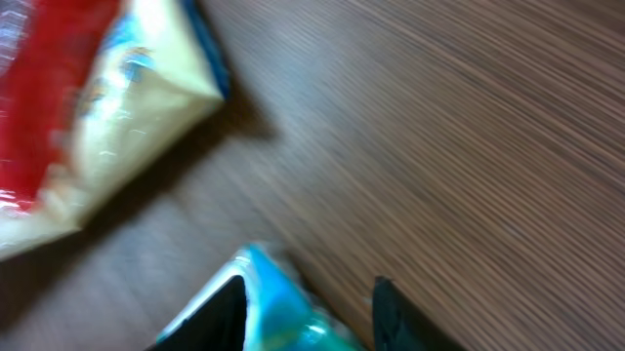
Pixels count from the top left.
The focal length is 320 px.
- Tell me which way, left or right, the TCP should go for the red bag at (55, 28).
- Left
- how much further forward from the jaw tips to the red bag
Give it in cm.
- 8.0 centimeters
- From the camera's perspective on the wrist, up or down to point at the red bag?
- Up
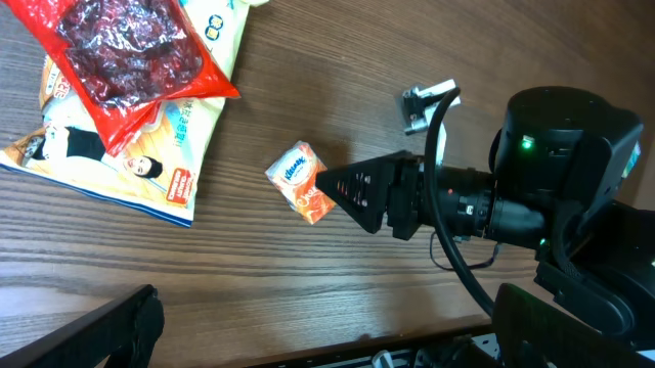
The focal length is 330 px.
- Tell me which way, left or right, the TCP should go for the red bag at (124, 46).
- Left
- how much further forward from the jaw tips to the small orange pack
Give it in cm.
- 22.6 centimeters
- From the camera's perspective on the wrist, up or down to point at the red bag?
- Up
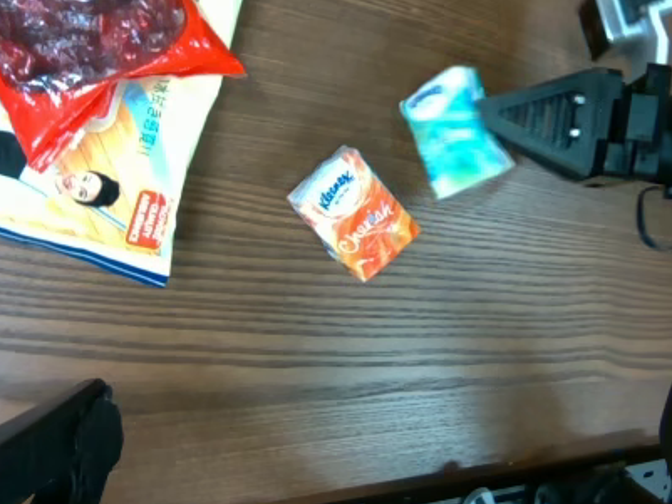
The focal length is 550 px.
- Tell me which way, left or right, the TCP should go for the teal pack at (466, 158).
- Right
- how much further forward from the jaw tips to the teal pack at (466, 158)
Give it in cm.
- 26.1 centimeters
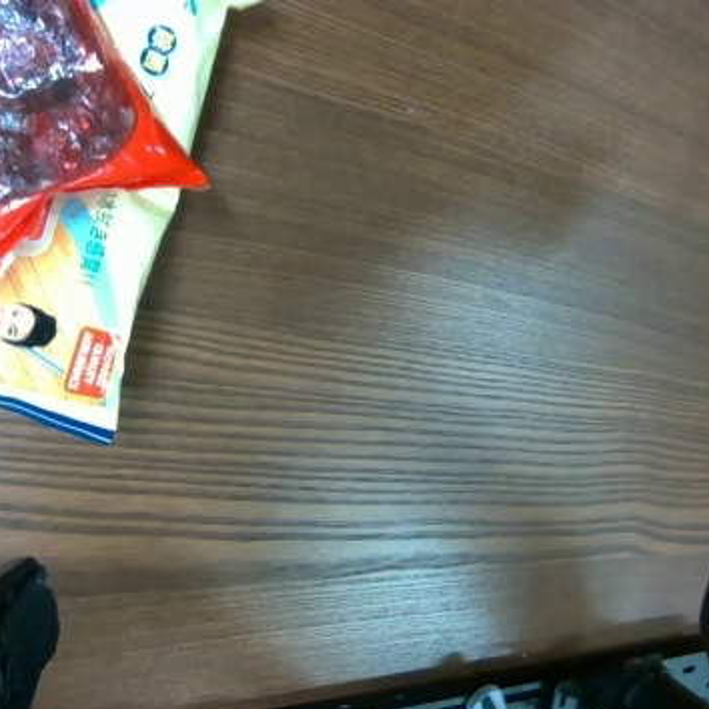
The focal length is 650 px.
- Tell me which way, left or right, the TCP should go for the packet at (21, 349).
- Left
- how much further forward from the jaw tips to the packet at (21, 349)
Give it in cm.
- 15.7 centimeters
